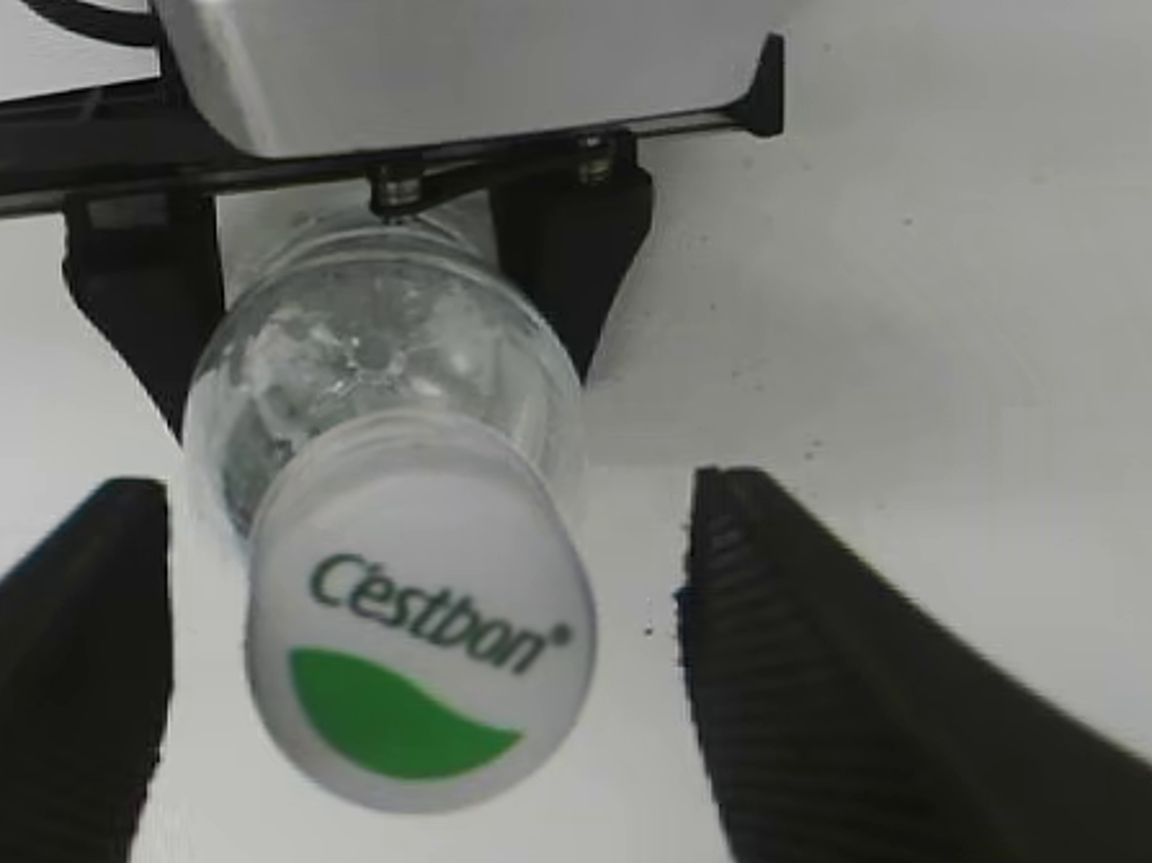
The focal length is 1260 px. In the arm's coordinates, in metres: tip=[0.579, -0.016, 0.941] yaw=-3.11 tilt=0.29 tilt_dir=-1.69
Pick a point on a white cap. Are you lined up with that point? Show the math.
White cap: at (418, 655)
Going straight down, the gripper lands at: (434, 568)
Gap right in the picture ≈ -0.002 m
Gap up in the picture ≈ -0.003 m
Picture right, in the arm's axes = (cos(yaw), sin(yaw)) = (cos(-3.11), sin(-3.11)) = (-1.000, -0.032)
Picture up, in the arm's axes = (-sin(yaw), cos(yaw)) = (0.032, -1.000)
Move = gap right × picture right + gap up × picture up = -0.002 × (-1.000, -0.032) + (-0.003) × (0.032, -1.000) = (0.002, 0.003) m
Target = tip + move = (0.579, -0.016) + (0.002, 0.003) = (0.581, -0.013) m
Length of the move = √(0.002² + 0.003²) = 0.004 m
Lined up (within 0.02 m)? 0.004 < 0.02, so yes
